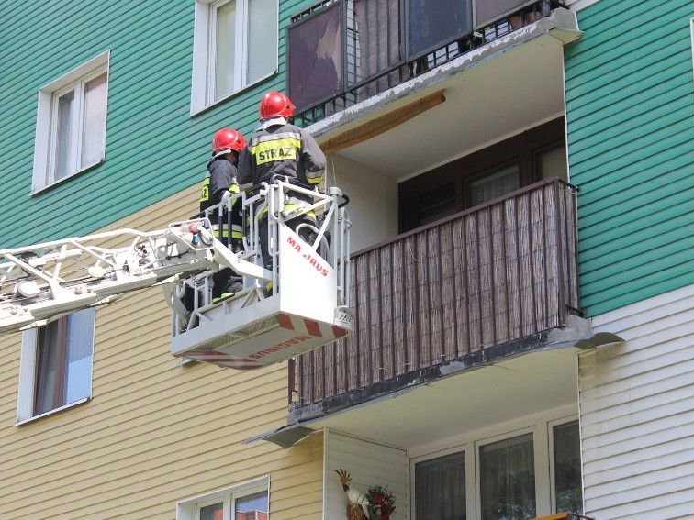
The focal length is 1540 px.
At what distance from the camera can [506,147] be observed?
661 inches

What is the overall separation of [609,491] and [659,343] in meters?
1.34

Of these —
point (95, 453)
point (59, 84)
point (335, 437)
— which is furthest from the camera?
point (59, 84)

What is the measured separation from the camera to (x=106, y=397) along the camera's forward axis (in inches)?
750

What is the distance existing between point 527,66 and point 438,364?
10.3 feet

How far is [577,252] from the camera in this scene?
46.5 ft

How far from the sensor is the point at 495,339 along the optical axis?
557 inches

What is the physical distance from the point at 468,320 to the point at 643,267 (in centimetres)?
180

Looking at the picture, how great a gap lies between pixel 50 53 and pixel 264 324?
10391 millimetres

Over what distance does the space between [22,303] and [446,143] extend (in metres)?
5.66

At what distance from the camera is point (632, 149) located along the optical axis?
14071mm

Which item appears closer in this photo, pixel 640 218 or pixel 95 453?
pixel 640 218

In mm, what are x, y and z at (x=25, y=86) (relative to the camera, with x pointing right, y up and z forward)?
(-4753, 2563, 22856)

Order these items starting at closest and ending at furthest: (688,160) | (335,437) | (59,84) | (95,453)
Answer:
(688,160)
(335,437)
(95,453)
(59,84)

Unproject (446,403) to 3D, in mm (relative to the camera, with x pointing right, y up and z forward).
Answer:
(977, -1413, 15133)

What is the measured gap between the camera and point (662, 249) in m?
13.5

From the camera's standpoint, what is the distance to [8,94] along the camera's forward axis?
23155mm

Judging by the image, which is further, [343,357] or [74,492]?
[74,492]

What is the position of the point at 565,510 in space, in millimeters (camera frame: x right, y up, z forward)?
(2106, -2421, 14896)

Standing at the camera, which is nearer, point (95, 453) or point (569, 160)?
point (569, 160)

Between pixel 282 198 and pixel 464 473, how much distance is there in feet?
13.1

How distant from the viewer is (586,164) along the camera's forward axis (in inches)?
570

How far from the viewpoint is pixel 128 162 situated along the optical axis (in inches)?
799
